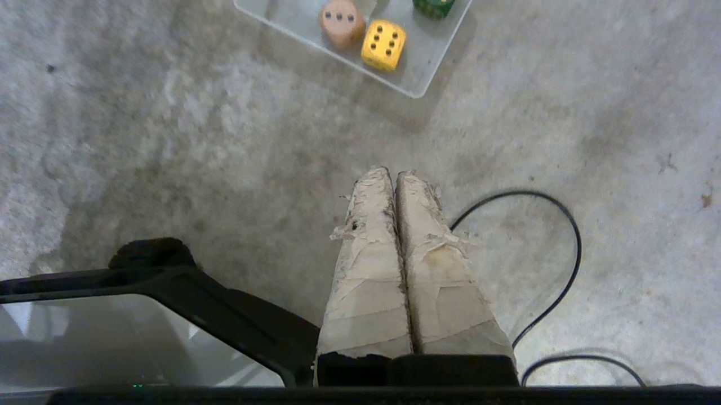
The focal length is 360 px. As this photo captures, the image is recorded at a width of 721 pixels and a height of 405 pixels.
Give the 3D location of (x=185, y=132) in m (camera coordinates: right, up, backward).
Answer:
(-0.269, 0.110, -0.553)

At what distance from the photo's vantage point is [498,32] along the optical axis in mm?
509

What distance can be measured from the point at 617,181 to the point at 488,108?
22.6 cm

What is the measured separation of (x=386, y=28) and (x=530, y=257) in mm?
397

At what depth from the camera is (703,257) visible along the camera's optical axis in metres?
0.552

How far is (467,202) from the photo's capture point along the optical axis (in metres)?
0.550

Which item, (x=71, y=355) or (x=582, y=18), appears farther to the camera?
(x=582, y=18)

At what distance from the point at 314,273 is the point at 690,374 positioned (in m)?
0.629

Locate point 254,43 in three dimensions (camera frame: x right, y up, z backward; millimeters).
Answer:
(-156, 234, -526)

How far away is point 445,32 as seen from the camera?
50.7cm

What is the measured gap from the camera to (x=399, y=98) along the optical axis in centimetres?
53.0

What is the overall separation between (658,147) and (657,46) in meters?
0.142

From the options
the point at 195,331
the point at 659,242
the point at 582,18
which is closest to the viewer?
the point at 195,331

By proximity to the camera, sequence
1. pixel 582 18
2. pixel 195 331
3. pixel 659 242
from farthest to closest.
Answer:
pixel 659 242 → pixel 582 18 → pixel 195 331

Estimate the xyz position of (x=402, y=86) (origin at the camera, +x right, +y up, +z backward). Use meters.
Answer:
(0.059, 0.171, -0.525)

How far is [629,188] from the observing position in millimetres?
538

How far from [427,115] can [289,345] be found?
361 mm

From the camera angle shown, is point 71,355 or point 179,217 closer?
point 71,355

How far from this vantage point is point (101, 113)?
554 millimetres

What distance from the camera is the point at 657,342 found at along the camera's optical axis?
575 millimetres

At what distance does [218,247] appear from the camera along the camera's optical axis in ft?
1.905

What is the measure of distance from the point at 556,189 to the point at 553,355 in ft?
0.896

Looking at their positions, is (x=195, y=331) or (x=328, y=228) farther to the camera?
(x=328, y=228)
